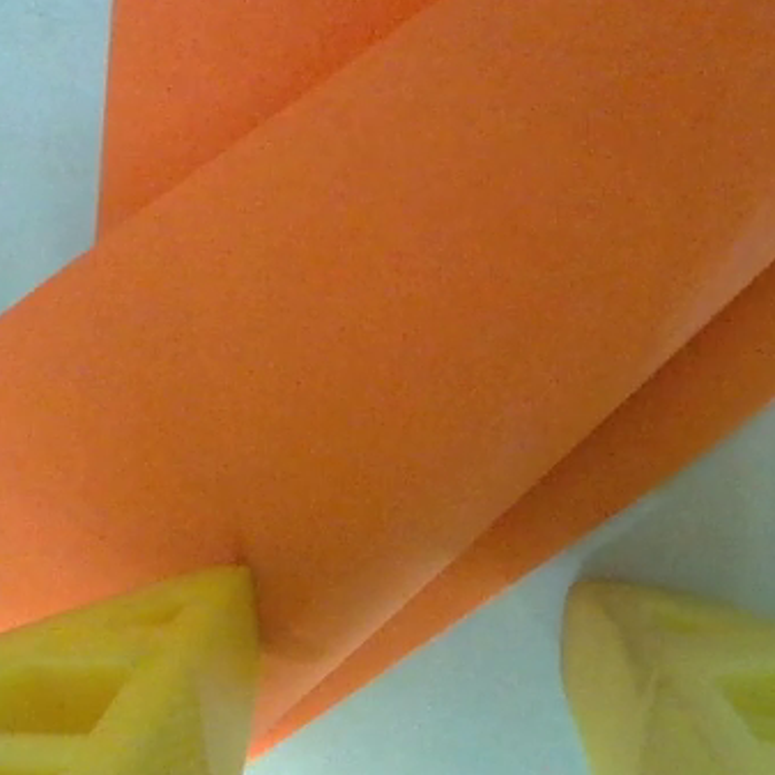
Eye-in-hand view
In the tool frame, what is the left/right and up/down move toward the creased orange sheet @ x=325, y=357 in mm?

Left: 10 mm and up: 29 mm

